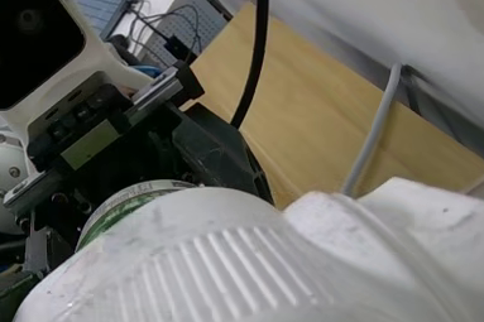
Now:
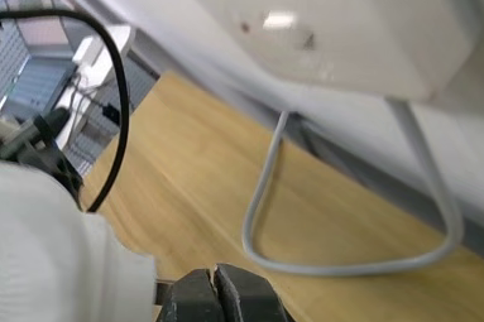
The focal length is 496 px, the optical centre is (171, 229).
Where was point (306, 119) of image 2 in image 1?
[419, 75]
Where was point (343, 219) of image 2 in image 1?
hidden
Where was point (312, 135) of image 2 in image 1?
[420, 95]
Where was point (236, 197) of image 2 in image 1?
[329, 163]
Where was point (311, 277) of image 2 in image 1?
hidden
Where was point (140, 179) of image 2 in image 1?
hidden
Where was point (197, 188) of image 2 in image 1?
[280, 147]
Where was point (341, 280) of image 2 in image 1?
hidden
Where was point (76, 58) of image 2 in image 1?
out of view
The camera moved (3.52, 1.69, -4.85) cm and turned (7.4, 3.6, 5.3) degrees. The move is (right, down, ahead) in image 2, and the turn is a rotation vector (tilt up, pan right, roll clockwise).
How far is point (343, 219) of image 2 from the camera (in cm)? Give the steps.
In image 1: hidden, so can't triangulate
Depth ~ 34.4 cm
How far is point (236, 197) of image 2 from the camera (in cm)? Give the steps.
In image 1: (329, 163)
Lens distortion: small
Without the rotation = (329, 163) rotated by (-7.4, -3.6, -5.3) degrees = (290, 215)
Parallax in x = 290 - 236 = 54 px
Pixels from centre = 290 - 171 = 119 px
Depth = (focal length * move right - pixels from centre * move ahead) / parallax = (496 * 3.52 - 119 * (-4.85)) / 54 = (1745.92 - (-577.15)) / 54 = 2323.07 / 54 = 43.0 cm
